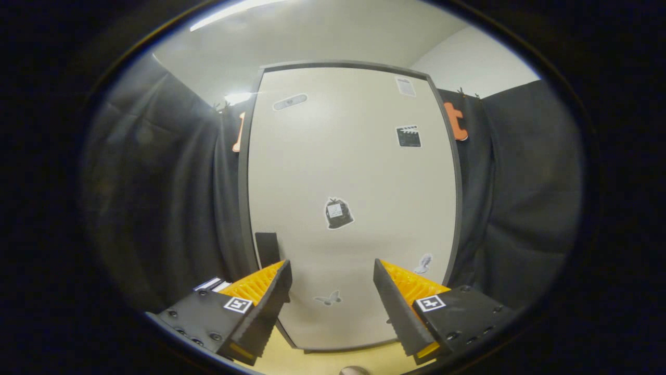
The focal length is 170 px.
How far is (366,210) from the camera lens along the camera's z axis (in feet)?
0.748

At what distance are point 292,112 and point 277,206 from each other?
15.9 centimetres

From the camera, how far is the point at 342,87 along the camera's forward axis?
0.228 metres

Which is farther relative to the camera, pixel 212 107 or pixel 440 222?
pixel 212 107

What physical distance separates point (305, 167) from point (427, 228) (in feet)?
0.695

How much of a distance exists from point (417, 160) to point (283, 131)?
0.205 meters

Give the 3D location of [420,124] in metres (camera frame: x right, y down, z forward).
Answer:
(0.139, -0.133, 0.238)

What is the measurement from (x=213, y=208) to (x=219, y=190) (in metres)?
0.115

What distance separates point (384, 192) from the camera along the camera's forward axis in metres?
0.231

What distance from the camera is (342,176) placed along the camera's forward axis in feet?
0.741

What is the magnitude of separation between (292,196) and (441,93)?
1.148 metres

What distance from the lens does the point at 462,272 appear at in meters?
0.759

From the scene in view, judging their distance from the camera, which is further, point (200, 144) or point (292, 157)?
point (200, 144)

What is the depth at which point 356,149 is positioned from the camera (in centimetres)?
22.8

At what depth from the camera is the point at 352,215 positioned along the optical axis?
0.226 metres

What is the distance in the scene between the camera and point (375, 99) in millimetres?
232

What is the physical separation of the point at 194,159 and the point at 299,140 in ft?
2.742

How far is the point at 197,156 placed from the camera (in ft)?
2.198

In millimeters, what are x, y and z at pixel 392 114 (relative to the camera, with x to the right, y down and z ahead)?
(88, -146, 234)

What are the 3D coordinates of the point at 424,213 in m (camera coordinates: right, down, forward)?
(0.134, 0.034, 0.236)

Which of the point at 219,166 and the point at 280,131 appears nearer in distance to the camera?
the point at 280,131
